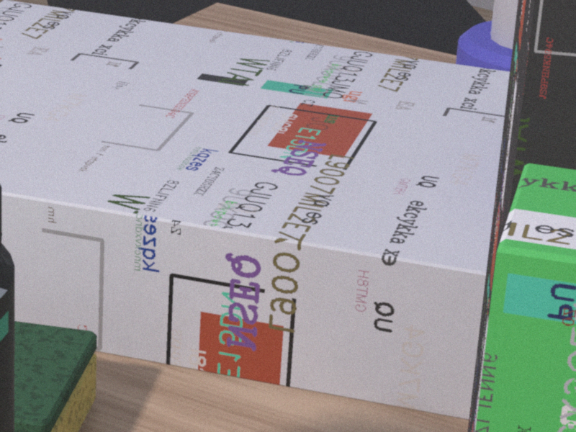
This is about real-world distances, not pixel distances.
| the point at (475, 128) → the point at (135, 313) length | 15.5 cm. |
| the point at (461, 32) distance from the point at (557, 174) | 152.5 cm. |
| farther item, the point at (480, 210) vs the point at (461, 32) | The point at (461, 32). |
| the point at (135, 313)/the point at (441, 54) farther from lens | The point at (441, 54). |
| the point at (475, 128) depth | 66.7 cm. |
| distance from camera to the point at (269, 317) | 57.9 cm. |
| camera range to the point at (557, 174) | 29.8 cm. |
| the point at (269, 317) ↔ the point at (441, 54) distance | 35.9 cm. |
